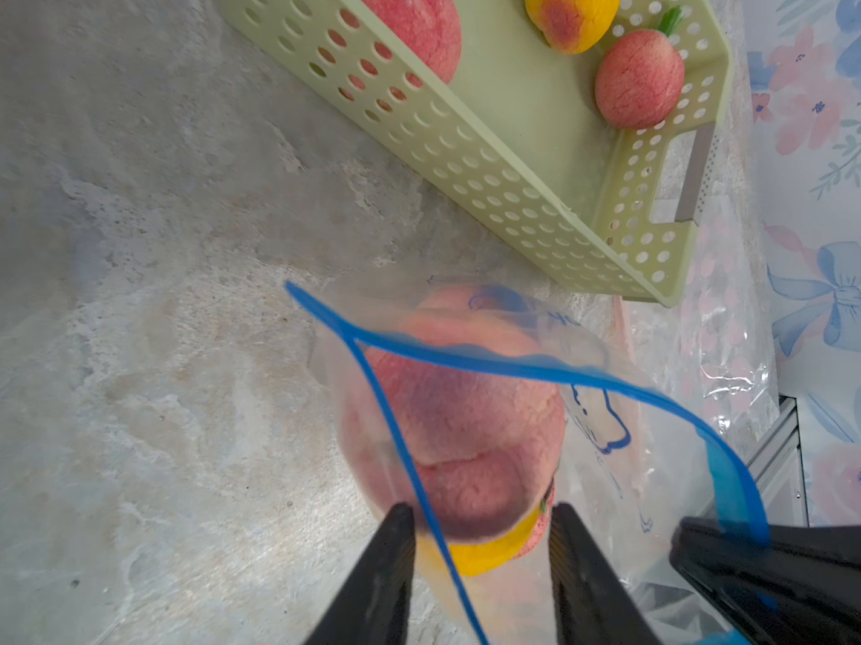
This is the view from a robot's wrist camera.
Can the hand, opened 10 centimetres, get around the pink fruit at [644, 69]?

yes

